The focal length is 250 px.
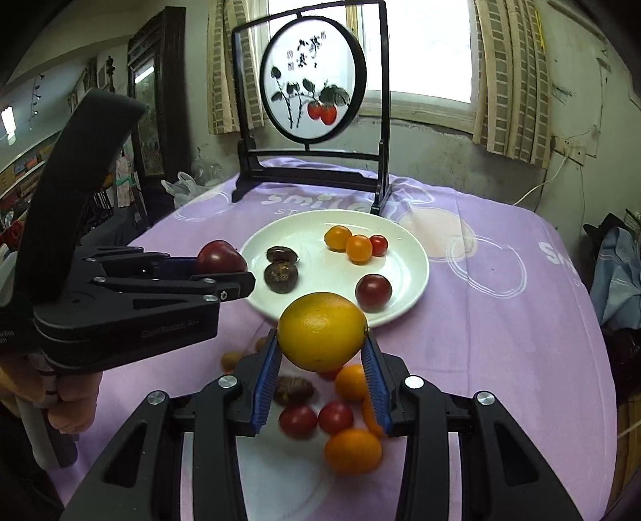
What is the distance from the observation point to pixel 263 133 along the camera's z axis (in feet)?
3.775

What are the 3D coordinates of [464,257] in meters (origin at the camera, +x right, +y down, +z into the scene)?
(0.224, -0.024, 0.340)

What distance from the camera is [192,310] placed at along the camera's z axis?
87 millimetres

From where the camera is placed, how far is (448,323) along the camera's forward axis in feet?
0.859

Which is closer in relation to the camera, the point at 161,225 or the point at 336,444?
the point at 336,444

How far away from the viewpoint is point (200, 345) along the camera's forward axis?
255mm

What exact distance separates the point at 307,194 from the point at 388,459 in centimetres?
51.1

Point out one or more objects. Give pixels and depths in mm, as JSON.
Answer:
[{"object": "yellow-orange fruit", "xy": [322, 331], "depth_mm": 101}]

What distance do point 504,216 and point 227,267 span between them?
555 mm

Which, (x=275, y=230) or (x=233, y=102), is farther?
(x=233, y=102)

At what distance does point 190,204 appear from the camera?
540 mm

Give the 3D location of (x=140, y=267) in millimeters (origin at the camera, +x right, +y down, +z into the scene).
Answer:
(-123, -3, 135)

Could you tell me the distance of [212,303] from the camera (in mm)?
95

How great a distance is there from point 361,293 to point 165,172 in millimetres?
1620

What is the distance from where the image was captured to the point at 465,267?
325 millimetres

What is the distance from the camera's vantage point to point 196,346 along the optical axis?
25.4 cm

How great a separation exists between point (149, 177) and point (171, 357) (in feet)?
5.790

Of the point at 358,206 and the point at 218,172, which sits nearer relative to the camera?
the point at 358,206
